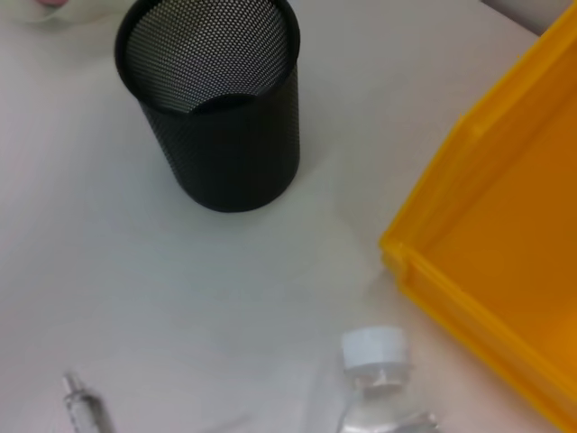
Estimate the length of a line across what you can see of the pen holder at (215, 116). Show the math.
Real size ≈ 7.5 cm
Edges: (141, 106), (297, 106)
Size in pixels = 297 - 141 = 156 px
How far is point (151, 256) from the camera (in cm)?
31.2
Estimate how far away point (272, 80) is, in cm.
30.5
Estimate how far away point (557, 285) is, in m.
0.295
